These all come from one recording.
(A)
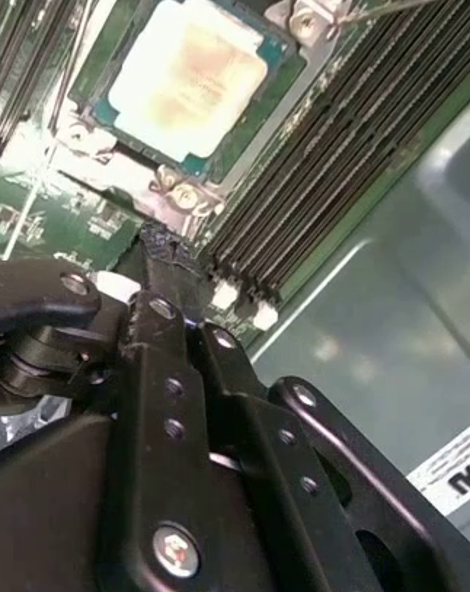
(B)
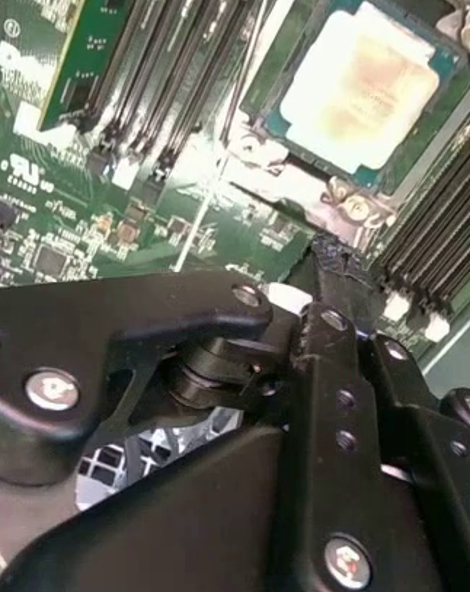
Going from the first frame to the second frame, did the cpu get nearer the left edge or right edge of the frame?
right edge
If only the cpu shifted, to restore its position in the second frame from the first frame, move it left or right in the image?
right
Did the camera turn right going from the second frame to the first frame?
yes
